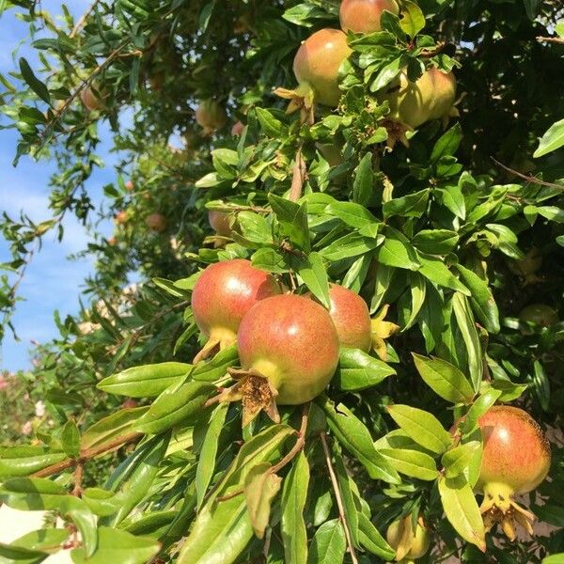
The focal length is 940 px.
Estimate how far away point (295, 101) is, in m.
0.843
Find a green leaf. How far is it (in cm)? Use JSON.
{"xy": [209, 452], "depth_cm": 58.4}
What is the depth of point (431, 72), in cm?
81.0
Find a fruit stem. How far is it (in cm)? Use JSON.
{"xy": [338, 498], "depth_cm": 60.6}
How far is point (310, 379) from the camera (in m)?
0.590
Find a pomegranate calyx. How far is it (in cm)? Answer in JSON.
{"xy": [251, 395], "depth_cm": 59.5}
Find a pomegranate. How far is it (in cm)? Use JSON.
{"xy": [510, 465], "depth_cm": 64.7}
